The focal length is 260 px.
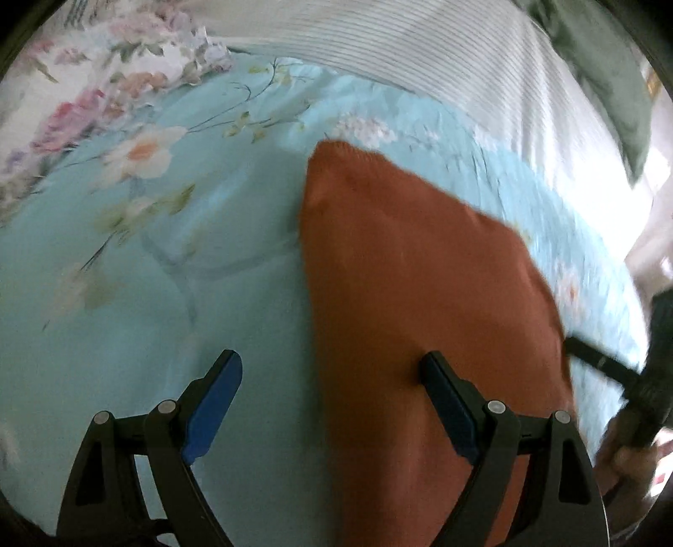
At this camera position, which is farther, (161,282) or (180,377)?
(161,282)

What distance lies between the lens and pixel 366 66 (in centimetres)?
29.5

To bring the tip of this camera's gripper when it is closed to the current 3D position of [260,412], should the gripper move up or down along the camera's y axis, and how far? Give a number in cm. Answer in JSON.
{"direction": "down", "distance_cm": 3.0}

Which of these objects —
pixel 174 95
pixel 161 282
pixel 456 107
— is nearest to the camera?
pixel 161 282

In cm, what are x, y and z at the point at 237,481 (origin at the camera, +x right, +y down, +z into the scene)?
(-4.6, 9.7, 9.4)

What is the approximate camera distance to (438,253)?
0.159m

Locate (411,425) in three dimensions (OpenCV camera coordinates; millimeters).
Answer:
(34, 60, 95)

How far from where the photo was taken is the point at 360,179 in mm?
169

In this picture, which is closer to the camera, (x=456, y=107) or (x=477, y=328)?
(x=477, y=328)

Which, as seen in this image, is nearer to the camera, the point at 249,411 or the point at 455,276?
the point at 249,411

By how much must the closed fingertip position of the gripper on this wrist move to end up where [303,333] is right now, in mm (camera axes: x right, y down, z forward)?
(-15, -7, 11)

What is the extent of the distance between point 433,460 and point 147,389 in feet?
0.476

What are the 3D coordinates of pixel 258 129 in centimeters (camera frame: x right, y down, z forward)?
(-6.9, -14.6, 21.0)

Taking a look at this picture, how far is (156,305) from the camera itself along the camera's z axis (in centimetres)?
12.4

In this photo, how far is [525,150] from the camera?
34.6 cm

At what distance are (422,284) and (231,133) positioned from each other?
21.1 centimetres

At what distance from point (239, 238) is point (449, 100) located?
1.325ft

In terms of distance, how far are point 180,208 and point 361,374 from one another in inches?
6.32

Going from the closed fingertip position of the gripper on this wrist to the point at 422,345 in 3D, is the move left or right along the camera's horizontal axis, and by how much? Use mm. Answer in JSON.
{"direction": "right", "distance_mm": 44}

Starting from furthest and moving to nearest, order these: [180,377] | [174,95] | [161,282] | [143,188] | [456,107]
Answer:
[456,107] → [174,95] → [143,188] → [161,282] → [180,377]

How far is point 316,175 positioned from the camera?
0.164m

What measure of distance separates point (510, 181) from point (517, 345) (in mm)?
310

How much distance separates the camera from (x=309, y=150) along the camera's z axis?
0.696 ft

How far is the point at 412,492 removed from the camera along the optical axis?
8.3 cm

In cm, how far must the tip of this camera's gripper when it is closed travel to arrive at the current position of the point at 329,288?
3.2

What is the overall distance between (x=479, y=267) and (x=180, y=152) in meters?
0.262

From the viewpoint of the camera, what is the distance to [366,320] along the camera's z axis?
0.385 feet
